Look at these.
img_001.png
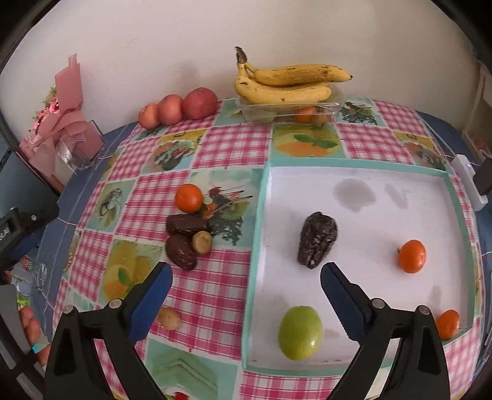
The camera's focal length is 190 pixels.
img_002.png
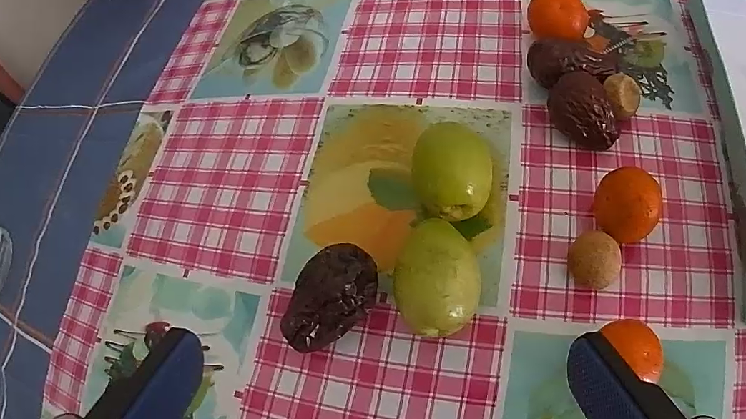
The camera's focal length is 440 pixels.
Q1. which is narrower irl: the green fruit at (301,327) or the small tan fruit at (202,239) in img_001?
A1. the small tan fruit

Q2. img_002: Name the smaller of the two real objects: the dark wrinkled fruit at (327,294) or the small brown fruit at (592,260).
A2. the small brown fruit

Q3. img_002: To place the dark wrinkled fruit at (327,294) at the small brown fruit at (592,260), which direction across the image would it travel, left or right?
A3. right

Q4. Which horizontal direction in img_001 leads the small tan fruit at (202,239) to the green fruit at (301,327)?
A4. right

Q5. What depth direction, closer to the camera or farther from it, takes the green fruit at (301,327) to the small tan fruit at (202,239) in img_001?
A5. farther

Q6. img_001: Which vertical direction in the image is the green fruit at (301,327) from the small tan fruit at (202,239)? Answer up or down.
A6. down

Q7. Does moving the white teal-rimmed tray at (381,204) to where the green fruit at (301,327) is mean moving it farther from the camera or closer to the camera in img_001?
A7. closer

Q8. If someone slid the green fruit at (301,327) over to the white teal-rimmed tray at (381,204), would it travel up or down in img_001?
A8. up

